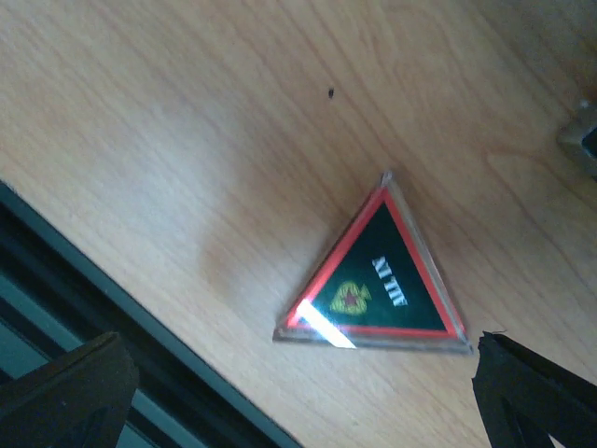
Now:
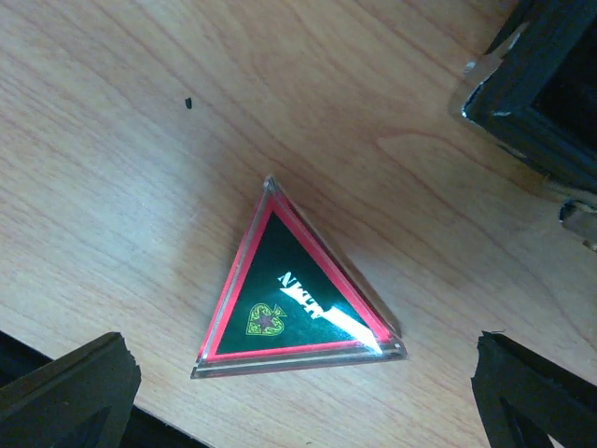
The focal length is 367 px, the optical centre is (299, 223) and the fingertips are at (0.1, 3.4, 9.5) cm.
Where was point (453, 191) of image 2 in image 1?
[543, 212]
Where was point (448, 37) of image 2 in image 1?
[569, 77]
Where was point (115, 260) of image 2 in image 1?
[224, 221]
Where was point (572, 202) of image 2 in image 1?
out of view
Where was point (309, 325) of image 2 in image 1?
[389, 311]
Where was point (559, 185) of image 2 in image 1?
out of view
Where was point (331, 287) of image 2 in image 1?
[418, 280]
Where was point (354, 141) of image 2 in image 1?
[467, 152]
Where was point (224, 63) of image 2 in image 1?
[370, 64]
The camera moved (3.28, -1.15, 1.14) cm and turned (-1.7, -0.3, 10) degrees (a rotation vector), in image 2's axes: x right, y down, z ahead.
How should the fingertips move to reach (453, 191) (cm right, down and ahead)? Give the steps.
Same point in image 1: (543, 212)
Lens distortion: small
Corrected for the turn = (543, 212) rotated by (1.7, 0.3, -10) degrees = (540, 158)
Disparity in x = 540 − 453 = 87 px
Pixels from centre = 540 − 299 = 241 px
Depth = (focal length × move right − pixels from centre × move ahead) ÷ disparity = (367 × 3.28 − 241 × 1.14) ÷ 87 = (1203.76 − 274.74) ÷ 87 = 929.02 ÷ 87 = 10.7 cm
Right of the camera = (x − centre x) × depth ÷ focal length = (453 − 299) × 10.7 ÷ 367 = 4.5 cm
Down from the camera = (y − centre y) × depth ÷ focal length = (191 − 223) × 10.7 ÷ 367 = -0.9 cm
Offset = (right, down, depth) − fingertips = (4.5, -0.9, 10.7) − (0.1, 3.4, 9.5) = (4.4, -4.3, 1.2) cm
Between the fingers? no
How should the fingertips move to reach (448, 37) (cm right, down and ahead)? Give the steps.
Same point in image 1: (569, 77)
Lens distortion: small
Corrected for the turn = (569, 77) rotated by (1.7, 0.3, -10) degrees = (545, 18)
Disparity in x = 545 − 448 = 97 px
Pixels from centre = 545 − 299 = 246 px
Depth = (focal length × move right − pixels from centre × move ahead) ÷ disparity = (367 × 3.28 − 246 × 1.14) ÷ 97 = (1203.76 − 280.44) ÷ 97 = 923.32 ÷ 97 = 9.5 cm
Right of the camera = (x − centre x) × depth ÷ focal length = (448 − 299) × 9.5 ÷ 367 = 3.9 cm
Down from the camera = (y − centre y) × depth ÷ focal length = (37 − 223) × 9.5 ÷ 367 = -4.8 cm
Offset = (right, down, depth) − fingertips = (3.9, -4.8, 9.5) − (0.1, 3.4, 9.5) = (3.8, -8.2, 0.0) cm
Between the fingers? no
